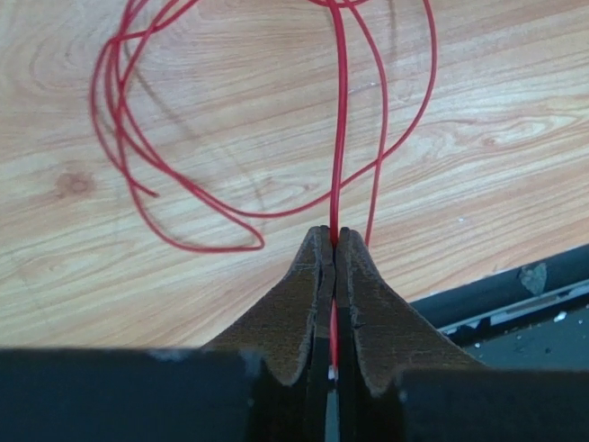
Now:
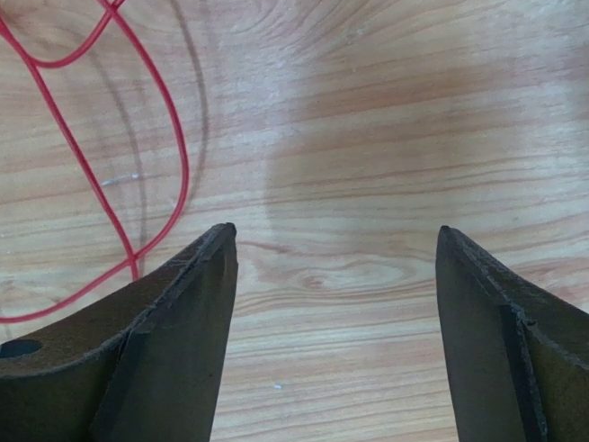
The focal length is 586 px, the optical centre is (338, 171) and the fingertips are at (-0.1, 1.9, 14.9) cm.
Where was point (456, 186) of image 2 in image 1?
[581, 64]
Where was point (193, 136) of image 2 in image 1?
[418, 50]
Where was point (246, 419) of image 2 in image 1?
[438, 248]
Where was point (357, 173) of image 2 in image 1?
[523, 63]
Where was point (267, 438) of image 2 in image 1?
[451, 259]
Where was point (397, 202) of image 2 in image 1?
[545, 79]
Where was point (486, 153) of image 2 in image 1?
out of view
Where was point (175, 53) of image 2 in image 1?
out of view
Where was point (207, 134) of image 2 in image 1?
[427, 47]
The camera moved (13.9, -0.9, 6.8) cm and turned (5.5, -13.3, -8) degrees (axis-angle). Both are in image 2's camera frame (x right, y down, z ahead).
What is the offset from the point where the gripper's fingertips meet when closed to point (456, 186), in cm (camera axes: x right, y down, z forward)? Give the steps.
Same point in image 1: (581, 64)
Lens distortion: small
Without the rotation = (581, 64) rotated by (-5.5, 13.3, 8) degrees = (768, 160)
Parallax in x = 768 − 456 = 312 px
Pixels from centre = 768 − 338 = 430 px
Depth = (focal length × move right − pixels from centre × move ahead) ÷ parallax = (586 × 13.9 − 430 × 6.8) ÷ 312 = (8145.4 − 2924) ÷ 312 = 5221.4 ÷ 312 = 16.7 cm
Right of the camera = (x − centre x) × depth ÷ focal length = (456 − 338) × 16.7 ÷ 586 = 3.4 cm
Down from the camera = (y − centre y) × depth ÷ focal length = (186 − 171) × 16.7 ÷ 586 = 0.4 cm
From the fingertips = (right, down, depth) − fingertips = (3.4, 0.4, 16.7) − (-0.1, 1.9, 14.9) = (3.5, -1.5, 1.8) cm
If I closed now, would that point be between the fingertips? no
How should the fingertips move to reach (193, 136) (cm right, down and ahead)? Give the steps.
Same point in image 1: (418, 50)
Lens distortion: small
Without the rotation = (418, 50) rotated by (-5.5, 13.3, 8) degrees = (575, 125)
Parallax in x = 575 − 193 = 382 px
Pixels from centre = 575 − 338 = 237 px
Depth = (focal length × move right − pixels from centre × move ahead) ÷ parallax = (586 × 13.9 − 237 × 6.8) ÷ 382 = (8145.4 − 1611.6) ÷ 382 = 6533.8 ÷ 382 = 17.1 cm
Right of the camera = (x − centre x) × depth ÷ focal length = (193 − 338) × 17.1 ÷ 586 = -4.2 cm
Down from the camera = (y − centre y) × depth ÷ focal length = (136 − 171) × 17.1 ÷ 586 = -1.0 cm
From the fingertips = (right, down, depth) − fingertips = (-4.2, -1.0, 17.1) − (-0.1, 1.9, 14.9) = (-4.1, -2.9, 2.2) cm
If I closed now, would that point be between the fingertips? no
